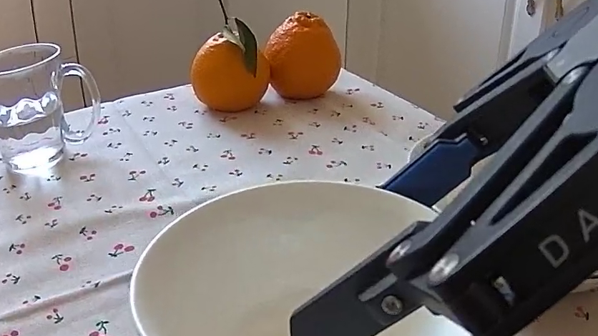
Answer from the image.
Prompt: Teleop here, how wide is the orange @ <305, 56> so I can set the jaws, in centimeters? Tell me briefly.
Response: The orange @ <305, 56> is approximately 7.4 centimeters in width.

